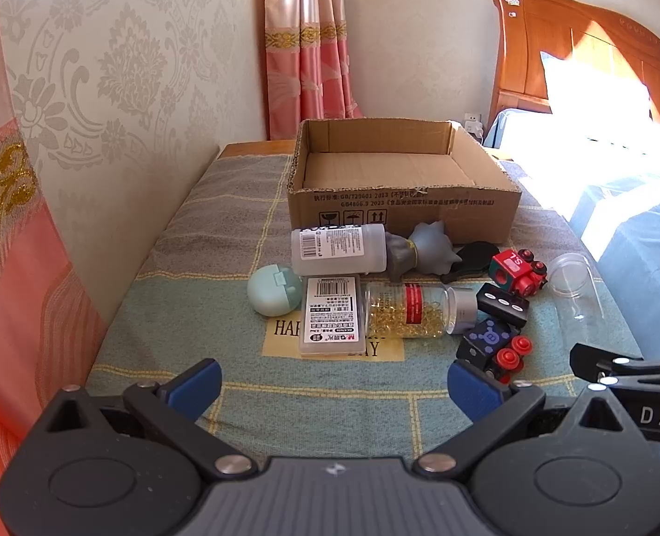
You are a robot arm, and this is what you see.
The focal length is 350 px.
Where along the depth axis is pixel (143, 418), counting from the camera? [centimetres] Around 7.3 centimetres
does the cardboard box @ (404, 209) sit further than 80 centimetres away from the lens No
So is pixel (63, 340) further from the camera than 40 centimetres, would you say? No
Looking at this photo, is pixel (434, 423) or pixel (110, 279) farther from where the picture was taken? Pixel (110, 279)
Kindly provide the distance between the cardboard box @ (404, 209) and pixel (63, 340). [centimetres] Around 35.0 centimetres
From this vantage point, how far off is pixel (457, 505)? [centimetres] Around 4.6 centimetres
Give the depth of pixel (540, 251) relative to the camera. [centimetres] Around 37.9 centimetres
